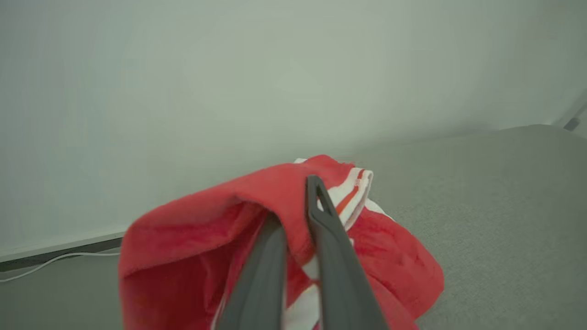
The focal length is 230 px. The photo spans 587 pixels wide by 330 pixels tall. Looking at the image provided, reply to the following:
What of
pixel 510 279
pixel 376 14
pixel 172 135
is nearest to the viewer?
pixel 510 279

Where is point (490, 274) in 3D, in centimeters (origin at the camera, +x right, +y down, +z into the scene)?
(20.8, 11.7, 23.0)

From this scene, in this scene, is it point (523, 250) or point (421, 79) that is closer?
point (523, 250)

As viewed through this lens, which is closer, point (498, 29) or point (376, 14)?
point (376, 14)

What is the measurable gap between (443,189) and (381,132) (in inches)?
9.26

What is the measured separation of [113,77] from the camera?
334 millimetres

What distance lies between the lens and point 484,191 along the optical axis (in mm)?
321

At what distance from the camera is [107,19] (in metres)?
0.29

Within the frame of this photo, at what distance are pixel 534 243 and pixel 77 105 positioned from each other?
65.6 cm

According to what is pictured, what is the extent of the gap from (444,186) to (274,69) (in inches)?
12.72

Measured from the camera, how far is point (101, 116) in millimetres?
359

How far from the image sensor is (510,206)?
0.978 feet

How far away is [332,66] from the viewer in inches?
15.30

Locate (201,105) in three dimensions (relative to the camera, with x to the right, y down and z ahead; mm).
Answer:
(-160, -102, 393)

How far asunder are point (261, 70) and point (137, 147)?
264mm

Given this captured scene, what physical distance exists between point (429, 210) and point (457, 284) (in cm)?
9.6

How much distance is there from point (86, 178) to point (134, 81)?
22.6 cm

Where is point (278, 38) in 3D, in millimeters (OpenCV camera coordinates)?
(-23, -191, 345)

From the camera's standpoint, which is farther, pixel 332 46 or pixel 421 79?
pixel 421 79

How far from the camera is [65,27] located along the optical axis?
280 mm

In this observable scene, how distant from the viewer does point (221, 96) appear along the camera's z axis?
1.290ft

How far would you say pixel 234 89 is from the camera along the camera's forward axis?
0.39m

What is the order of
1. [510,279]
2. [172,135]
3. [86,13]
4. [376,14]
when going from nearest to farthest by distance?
[510,279] → [86,13] → [376,14] → [172,135]
